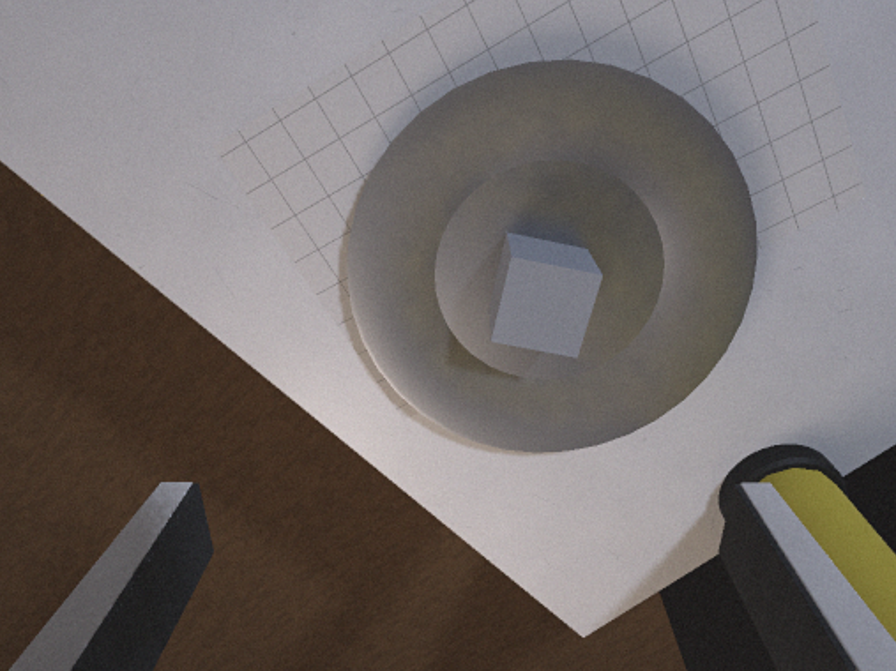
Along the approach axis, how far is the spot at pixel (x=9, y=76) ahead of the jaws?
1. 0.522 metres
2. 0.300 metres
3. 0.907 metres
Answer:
2. 0.300 metres
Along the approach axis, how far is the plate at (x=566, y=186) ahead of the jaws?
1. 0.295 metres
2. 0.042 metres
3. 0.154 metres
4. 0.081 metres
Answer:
1. 0.295 metres
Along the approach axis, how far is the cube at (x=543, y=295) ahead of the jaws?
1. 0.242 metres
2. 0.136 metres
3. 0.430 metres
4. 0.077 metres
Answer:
1. 0.242 metres
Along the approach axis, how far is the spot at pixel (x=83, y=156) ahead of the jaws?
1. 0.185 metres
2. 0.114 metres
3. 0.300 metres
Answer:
3. 0.300 metres
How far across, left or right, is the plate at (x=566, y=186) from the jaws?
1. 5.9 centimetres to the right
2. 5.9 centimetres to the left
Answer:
1. 5.9 centimetres to the right
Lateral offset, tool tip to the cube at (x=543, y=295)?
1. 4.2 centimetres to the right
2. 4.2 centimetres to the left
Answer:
1. 4.2 centimetres to the right
